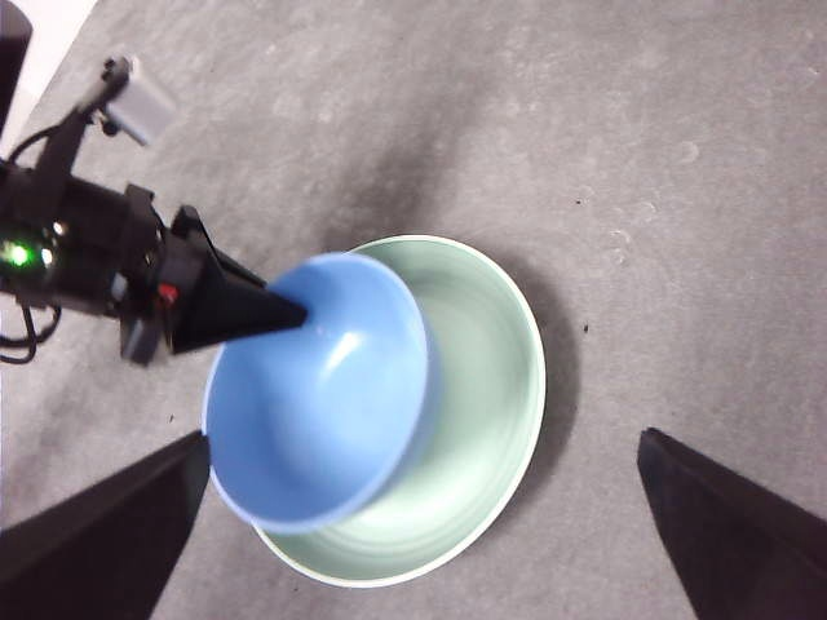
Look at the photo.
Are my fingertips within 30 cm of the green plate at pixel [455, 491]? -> Yep
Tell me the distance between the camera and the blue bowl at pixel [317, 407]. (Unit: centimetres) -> 34.4
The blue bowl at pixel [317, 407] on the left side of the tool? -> Yep
